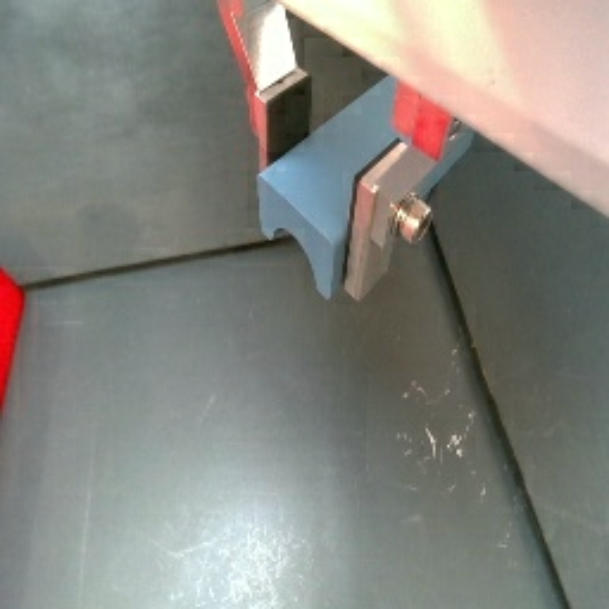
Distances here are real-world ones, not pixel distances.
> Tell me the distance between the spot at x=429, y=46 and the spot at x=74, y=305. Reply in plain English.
Between the spot at x=429, y=46 and the spot at x=74, y=305, the distance is 284 mm.
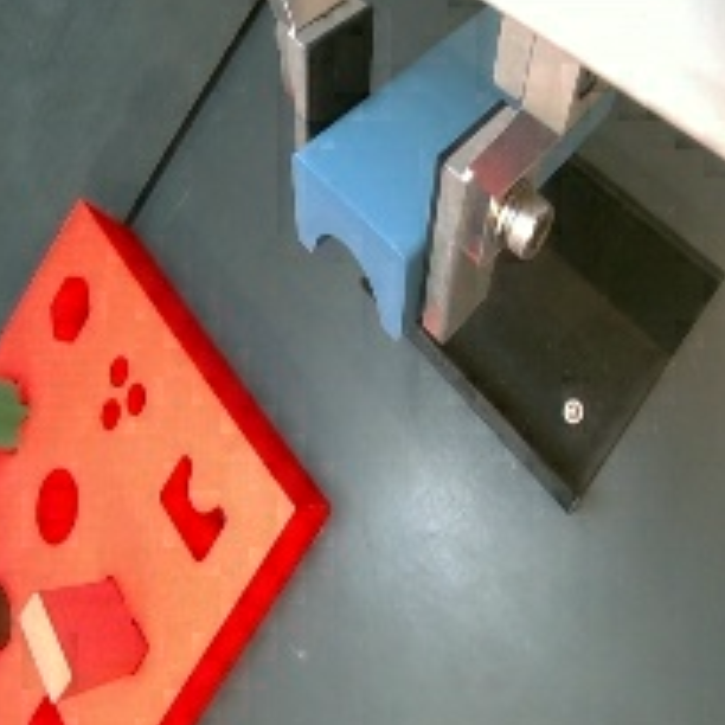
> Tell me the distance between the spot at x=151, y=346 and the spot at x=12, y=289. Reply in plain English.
Between the spot at x=151, y=346 and the spot at x=12, y=289, the distance is 151 mm.
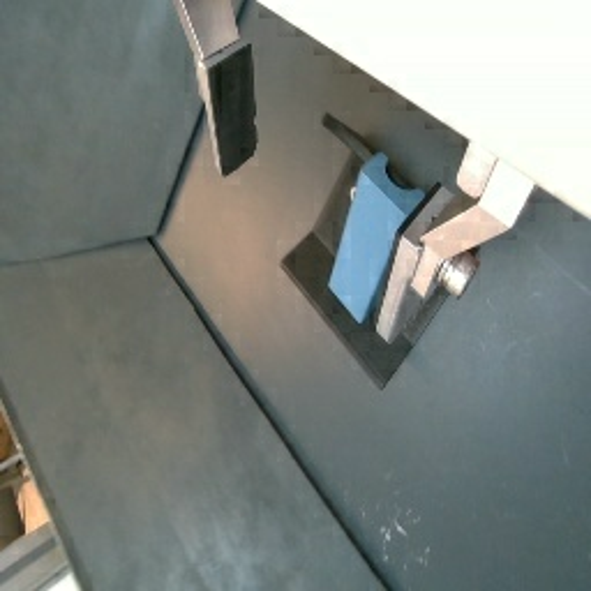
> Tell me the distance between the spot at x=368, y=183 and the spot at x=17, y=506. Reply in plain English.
Between the spot at x=368, y=183 and the spot at x=17, y=506, the distance is 1941 mm.
